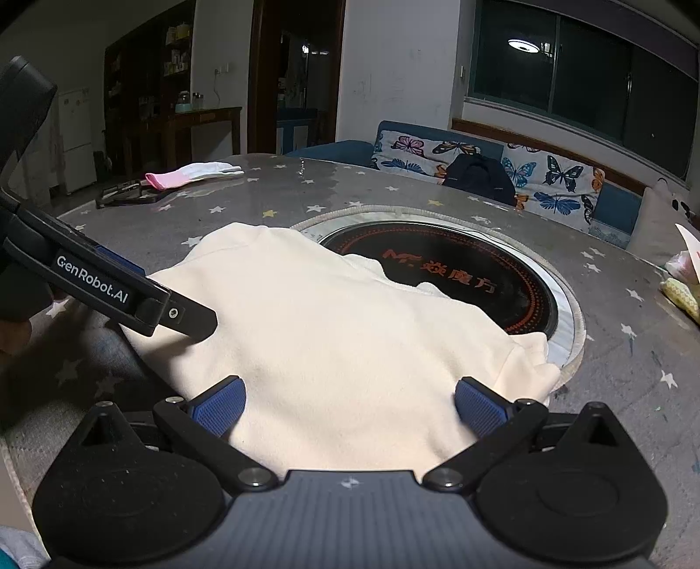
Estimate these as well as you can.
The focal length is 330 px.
depth difference (the spot at (359, 58) farther than the garment near (341, 332))	1.56 m
less depth (the spot at (226, 170) vs the spot at (549, 105))	The spot at (226, 170)
depth offset the spot at (604, 233) relative to the spot at (479, 349)	1.22 m
lens-to-spot at (586, 92) distance	1.63 m
the spot at (383, 108) distance from lens	1.86 m
